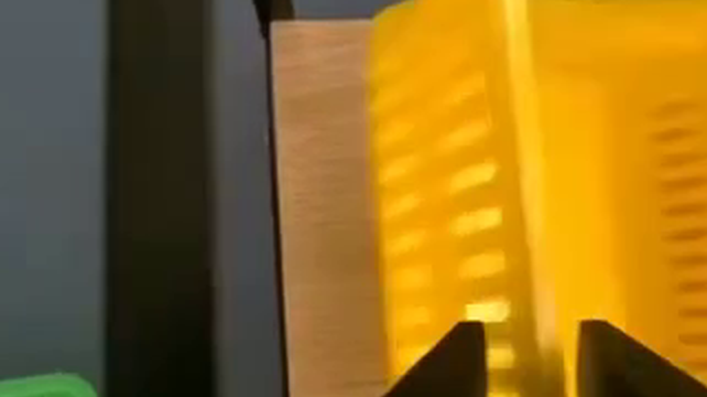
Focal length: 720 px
Checking: how far is point (686, 395) from my camera right now? [m]
Answer:
0.074 m
Checking: how far is point (18, 272) from my camera right now? [m]
Answer:
0.251 m
Checking: how far is point (620, 98) from my camera right now? [m]
Answer:
0.175 m
Checking: how far is point (366, 351) from my camera right now? [m]
Answer:
0.192 m
